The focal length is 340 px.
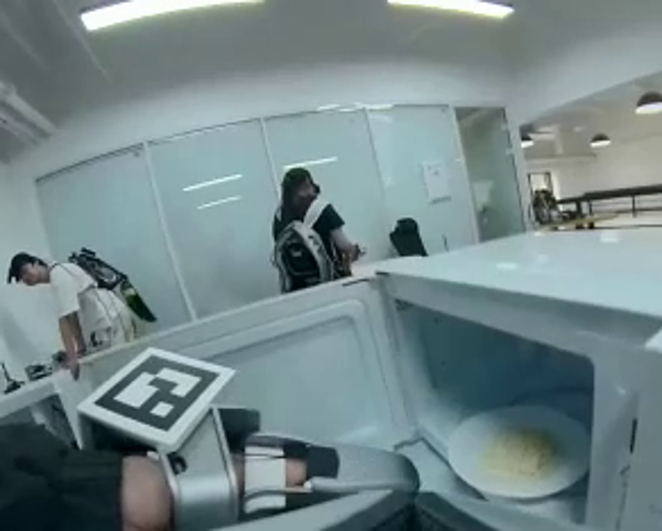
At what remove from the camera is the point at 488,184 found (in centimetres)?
397.3

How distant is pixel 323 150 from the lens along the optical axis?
3442 millimetres

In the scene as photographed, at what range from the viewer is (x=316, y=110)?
11.176 feet

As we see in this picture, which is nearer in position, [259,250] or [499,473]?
[499,473]

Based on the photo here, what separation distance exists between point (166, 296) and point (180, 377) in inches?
131.73

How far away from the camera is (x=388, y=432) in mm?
410

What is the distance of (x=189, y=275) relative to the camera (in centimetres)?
323.5

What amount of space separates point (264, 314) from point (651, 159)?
18.401 feet

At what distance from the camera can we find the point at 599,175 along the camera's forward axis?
411.5 cm

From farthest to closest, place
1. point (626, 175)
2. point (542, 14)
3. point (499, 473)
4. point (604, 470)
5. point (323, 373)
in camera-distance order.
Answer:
point (626, 175) > point (542, 14) > point (323, 373) > point (499, 473) > point (604, 470)

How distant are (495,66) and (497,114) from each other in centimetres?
60.7

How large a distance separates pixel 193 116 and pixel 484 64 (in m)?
3.300

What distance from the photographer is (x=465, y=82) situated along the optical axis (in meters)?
3.684

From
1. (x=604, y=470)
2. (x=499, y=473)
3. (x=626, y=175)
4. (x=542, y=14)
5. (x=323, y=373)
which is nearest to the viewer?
(x=604, y=470)

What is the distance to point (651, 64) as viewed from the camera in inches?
82.69

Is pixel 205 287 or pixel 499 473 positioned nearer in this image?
pixel 499 473

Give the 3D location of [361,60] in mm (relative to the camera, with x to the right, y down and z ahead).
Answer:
(238, -2179, 3462)

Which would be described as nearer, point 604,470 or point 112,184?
point 604,470

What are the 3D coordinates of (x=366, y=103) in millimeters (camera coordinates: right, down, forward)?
(311, -1699, 3498)

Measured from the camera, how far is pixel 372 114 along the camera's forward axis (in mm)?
3532

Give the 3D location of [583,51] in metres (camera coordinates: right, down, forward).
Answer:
(2.438, -2.381, 2.719)

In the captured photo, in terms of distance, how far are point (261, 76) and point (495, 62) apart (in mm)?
2781

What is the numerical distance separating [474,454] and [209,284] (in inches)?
127.44
